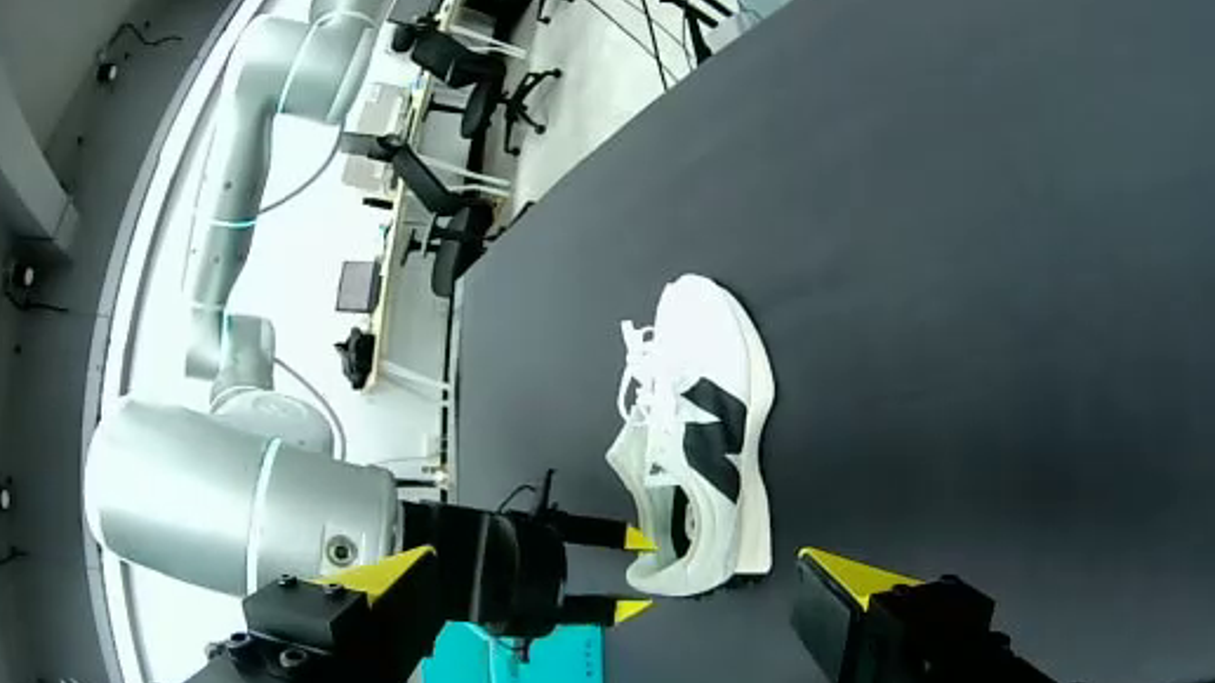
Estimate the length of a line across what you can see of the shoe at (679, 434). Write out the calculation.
Physical size ≈ 12.1 cm
Opposite edges: (620, 434), (759, 436)
Size in the image = √((759 − 620)² + (436 − 434)²) = 139 px
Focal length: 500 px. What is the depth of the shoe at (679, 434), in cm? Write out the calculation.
Distance from the camera = focal length × physical size / size in the image = 500 × 12.1 / 139 = 43.5 cm
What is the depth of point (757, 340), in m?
0.433
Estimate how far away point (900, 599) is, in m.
0.067
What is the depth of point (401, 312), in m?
3.169
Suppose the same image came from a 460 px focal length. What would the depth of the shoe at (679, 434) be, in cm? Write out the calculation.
Distance from the camera = focal length × physical size / size in the image = 460 × 12.1 / 139 = 40.0 cm
